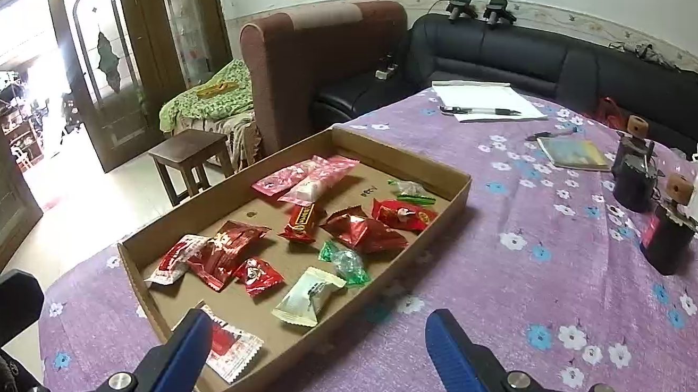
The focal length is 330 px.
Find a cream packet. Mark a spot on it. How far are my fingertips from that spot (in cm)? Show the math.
Where the fingertips would meet: pixel (322, 313), depth: about 12.9 cm
Cream packet: pixel (309, 303), depth: about 22.7 cm
Ahead = object depth - fingertip depth = 22.7 - 12.9 = 9.8 cm
Right of the fingertips: about -0.9 cm
Down from the fingertips: about 2.0 cm
Straight-line distance = sqrt(ahead^2 + right^2 + down^2) = sqrt(9.8^2 + (-0.9)^2 + 2.0^2) = 10.0 cm
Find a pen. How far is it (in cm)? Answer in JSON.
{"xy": [479, 111], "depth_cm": 50.5}
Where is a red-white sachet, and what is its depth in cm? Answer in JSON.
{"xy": [232, 348], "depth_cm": 21.5}
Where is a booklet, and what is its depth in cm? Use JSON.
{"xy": [574, 154], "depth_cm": 36.2}
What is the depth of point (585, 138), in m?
0.40
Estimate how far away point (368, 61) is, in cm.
152.9
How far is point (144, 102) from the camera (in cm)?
263.3
